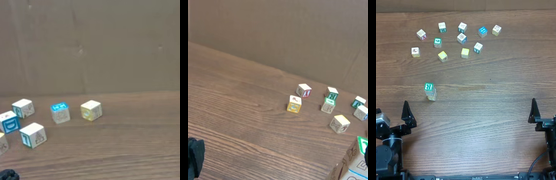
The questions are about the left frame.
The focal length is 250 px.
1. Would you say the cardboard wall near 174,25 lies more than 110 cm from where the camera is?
no
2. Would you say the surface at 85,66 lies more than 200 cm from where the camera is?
no
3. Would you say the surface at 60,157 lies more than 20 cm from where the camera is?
yes
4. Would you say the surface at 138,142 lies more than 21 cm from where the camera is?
yes
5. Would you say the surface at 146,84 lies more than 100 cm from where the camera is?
no
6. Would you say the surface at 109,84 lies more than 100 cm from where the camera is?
no
